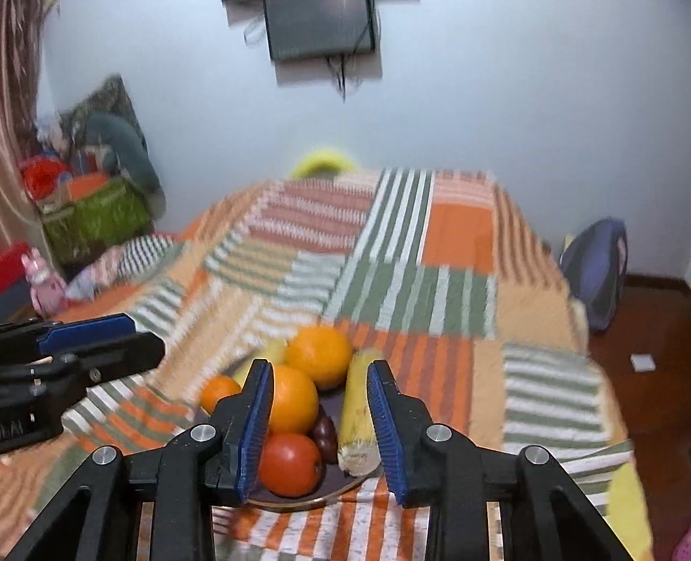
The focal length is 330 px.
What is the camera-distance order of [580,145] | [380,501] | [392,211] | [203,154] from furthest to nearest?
[203,154] > [580,145] > [392,211] > [380,501]

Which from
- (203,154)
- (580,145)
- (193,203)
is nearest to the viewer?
(580,145)

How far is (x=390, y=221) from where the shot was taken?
1.822 feet

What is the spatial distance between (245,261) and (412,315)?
255 millimetres

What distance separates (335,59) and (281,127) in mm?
362

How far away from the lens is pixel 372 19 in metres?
0.895

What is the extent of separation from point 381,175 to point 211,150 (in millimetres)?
1032

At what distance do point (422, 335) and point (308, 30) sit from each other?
3.700 feet

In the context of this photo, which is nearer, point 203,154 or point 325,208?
point 325,208

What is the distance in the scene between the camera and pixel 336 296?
442mm

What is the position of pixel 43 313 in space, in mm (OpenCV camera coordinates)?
(-925, 94, 710)

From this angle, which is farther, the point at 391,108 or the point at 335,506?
the point at 391,108

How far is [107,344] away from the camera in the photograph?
4.42 inches

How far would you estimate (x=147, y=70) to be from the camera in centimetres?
112.4

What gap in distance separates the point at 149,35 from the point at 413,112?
1.247 meters

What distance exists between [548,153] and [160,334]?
1.415 m

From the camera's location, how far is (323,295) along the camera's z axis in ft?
1.449

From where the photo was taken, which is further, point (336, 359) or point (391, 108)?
point (391, 108)

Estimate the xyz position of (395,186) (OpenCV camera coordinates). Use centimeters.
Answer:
(9.7, -18.2, 62.5)

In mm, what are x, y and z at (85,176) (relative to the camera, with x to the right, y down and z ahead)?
(-1156, -485, 1113)

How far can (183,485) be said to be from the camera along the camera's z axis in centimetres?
5.2

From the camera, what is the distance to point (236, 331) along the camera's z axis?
0.392 metres

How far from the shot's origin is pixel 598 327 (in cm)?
104.0
